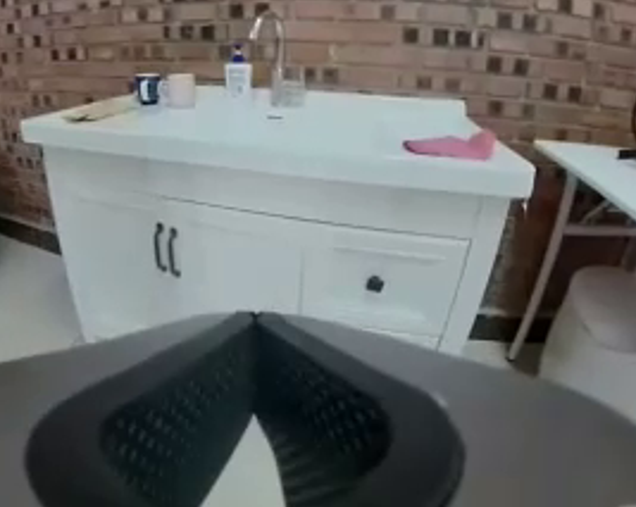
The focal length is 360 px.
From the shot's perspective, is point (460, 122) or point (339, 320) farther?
point (460, 122)

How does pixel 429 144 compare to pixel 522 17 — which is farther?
pixel 522 17

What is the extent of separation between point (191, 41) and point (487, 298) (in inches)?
52.45

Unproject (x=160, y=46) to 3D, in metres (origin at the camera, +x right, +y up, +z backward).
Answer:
(-0.489, 0.628, -0.919)

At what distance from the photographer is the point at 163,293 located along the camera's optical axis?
2.682 ft

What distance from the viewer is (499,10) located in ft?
2.609

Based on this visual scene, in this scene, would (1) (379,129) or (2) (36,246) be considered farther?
(2) (36,246)

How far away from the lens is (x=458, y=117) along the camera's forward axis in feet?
2.923

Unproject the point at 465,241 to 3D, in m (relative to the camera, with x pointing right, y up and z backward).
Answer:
(0.258, 0.013, -0.635)

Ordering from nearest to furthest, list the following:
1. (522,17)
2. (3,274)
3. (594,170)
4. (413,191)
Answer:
(413,191), (594,170), (522,17), (3,274)

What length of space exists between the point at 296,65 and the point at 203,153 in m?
0.527

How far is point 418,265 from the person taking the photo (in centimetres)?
67.1

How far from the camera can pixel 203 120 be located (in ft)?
2.622

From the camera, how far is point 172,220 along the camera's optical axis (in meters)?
0.701

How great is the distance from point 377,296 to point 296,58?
2.226 ft

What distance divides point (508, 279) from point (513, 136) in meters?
0.511

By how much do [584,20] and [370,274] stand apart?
0.946 metres

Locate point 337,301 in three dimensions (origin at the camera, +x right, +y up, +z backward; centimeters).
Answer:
(3.7, -9.3, -73.6)

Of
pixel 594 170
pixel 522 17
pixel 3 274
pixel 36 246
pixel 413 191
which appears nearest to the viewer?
pixel 413 191

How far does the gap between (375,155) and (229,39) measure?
26.74 inches

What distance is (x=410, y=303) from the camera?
717 mm

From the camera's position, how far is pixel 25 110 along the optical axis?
1097 millimetres

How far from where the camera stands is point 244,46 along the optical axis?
0.901 m
